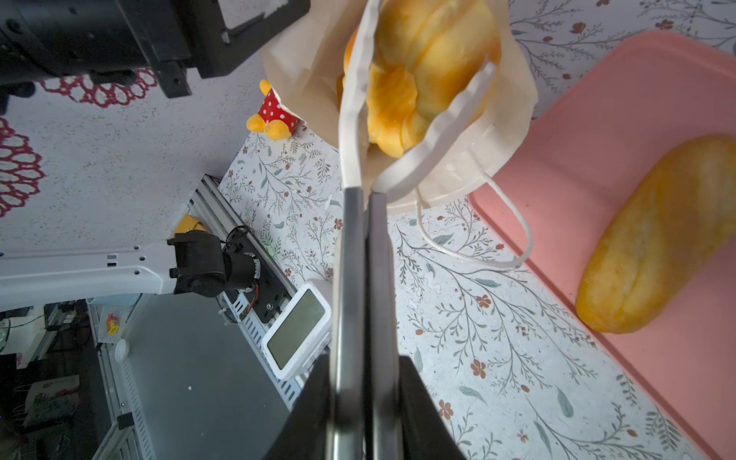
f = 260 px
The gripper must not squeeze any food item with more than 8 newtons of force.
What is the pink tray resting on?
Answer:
A floral-patterned tablecloth
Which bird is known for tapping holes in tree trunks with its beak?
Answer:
The woodpecker
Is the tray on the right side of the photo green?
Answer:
No, it is pink
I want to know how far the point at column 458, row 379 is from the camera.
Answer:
31.6 cm
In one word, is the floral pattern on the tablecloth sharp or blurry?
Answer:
Sharp
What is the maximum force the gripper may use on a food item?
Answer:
The gripper may use at most 8 newtons.
